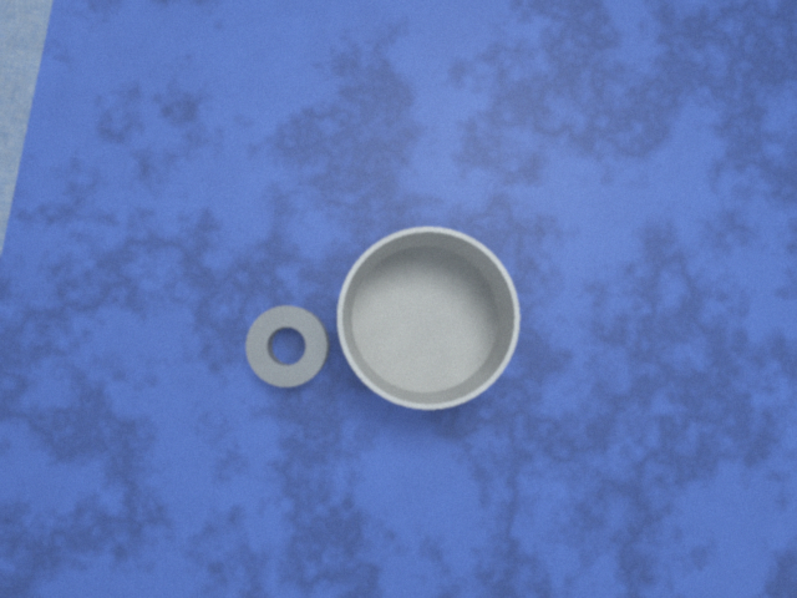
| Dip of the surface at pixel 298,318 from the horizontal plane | 0 degrees |
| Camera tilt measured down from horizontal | 87 degrees |
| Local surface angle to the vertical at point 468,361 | 90 degrees |
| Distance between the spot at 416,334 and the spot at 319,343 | 8.2 cm |
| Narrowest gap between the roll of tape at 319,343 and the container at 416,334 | 1.8 cm |
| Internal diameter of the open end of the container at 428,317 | 12.4 cm |
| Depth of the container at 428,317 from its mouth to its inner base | 7.1 cm |
